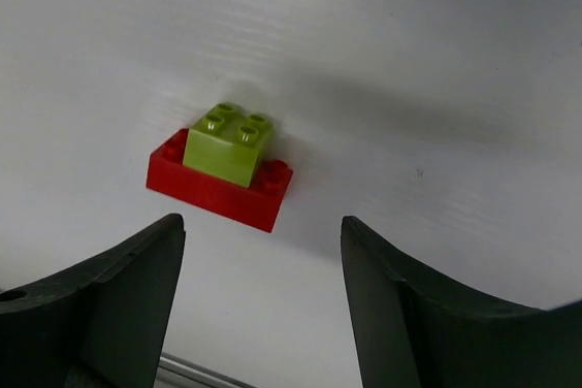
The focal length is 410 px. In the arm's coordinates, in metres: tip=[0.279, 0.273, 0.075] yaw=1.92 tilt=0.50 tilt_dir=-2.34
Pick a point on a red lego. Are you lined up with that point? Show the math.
Red lego: at (252, 205)
Spot straight below the gripper: (285, 176)
Offset right in the image ≈ -0.012 m
Offset up in the image ≈ -0.010 m
Image right, in the arm's axes = (cos(yaw), sin(yaw)) = (cos(1.92), sin(1.92)) = (-0.342, 0.940)
Image up, in the arm's axes = (-sin(yaw), cos(yaw)) = (-0.940, -0.342)
Move = offset right × image right + offset up × image up = -0.012 × (-0.342, 0.940) + (-0.010) × (-0.940, -0.342) = (0.014, -0.008) m
New position = tip + move = (0.279, 0.273) + (0.014, -0.008) = (0.293, 0.265) m
Distance to move = √(0.014² + (-0.008)²) = 0.016 m
Lined up (within 0.02 m)? 0.016 < 0.02, so yes
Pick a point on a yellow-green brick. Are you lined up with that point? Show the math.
Yellow-green brick: at (227, 141)
Spot straight below the gripper: (285, 176)
Offset right in the image ≈ -0.023 m
Offset up in the image ≈ 0.020 m
Image right, in the arm's axes = (cos(yaw), sin(yaw)) = (cos(1.92), sin(1.92)) = (-0.342, 0.940)
Image up, in the arm's axes = (-sin(yaw), cos(yaw)) = (-0.940, -0.342)
Move = offset right × image right + offset up × image up = -0.023 × (-0.342, 0.940) + 0.020 × (-0.940, -0.342) = (-0.011, -0.028) m
New position = tip + move = (0.279, 0.273) + (-0.011, -0.028) = (0.268, 0.245) m
Distance to move = √((-0.011)² + (-0.028)²) = 0.030 m
Lined up (within 0.02 m)? 0.030 ≥ 0.02, so no
